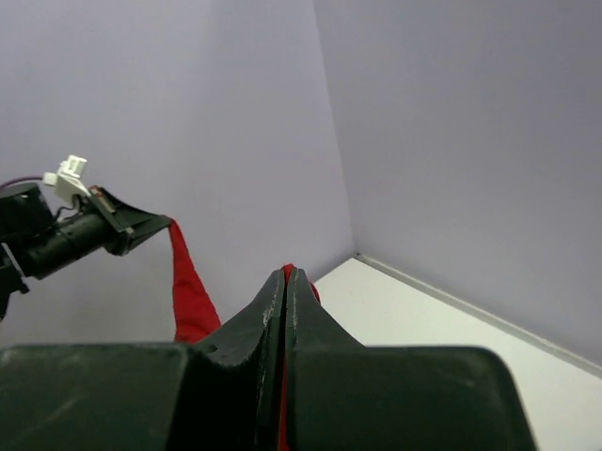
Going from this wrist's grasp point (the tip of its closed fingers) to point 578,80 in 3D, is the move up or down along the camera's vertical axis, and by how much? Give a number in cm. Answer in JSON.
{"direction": "up", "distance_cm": 25.1}

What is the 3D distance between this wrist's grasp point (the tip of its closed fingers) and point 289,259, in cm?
99.2

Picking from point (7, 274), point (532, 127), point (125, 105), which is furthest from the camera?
point (125, 105)

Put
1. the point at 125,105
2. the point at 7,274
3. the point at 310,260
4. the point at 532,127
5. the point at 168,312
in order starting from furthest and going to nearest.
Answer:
the point at 310,260 > the point at 168,312 > the point at 125,105 > the point at 532,127 > the point at 7,274

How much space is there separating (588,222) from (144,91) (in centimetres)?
88.8

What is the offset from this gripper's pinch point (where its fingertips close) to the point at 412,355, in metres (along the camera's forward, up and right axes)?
(-0.116, 0.008, 0.015)

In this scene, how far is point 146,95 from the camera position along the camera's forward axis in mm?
768

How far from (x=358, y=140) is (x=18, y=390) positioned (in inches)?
41.45

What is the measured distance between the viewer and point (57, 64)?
2.188 ft

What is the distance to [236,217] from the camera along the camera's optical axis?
984 millimetres

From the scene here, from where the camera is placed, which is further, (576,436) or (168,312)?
(168,312)

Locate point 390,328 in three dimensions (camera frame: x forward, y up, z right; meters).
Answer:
(0.966, -0.261, 0.229)

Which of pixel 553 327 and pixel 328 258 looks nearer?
pixel 553 327

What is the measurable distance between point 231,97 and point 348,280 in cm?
63.8

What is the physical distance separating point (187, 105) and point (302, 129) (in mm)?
327

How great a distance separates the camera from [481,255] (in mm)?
880

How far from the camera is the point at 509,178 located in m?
0.737

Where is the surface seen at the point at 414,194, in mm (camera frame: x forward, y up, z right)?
(960, 89, 288)

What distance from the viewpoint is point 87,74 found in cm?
69.7

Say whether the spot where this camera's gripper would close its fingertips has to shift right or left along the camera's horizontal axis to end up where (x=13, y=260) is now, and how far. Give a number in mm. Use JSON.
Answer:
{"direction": "left", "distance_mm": 361}

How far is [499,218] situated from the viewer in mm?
796

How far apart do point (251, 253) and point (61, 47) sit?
0.624 metres

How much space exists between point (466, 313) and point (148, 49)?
96.2cm

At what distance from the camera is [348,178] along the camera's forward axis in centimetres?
115.3

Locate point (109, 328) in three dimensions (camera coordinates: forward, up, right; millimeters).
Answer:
(860, -234, -450)

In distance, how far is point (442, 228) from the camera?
0.937 meters

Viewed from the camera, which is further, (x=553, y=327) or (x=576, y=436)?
(x=553, y=327)
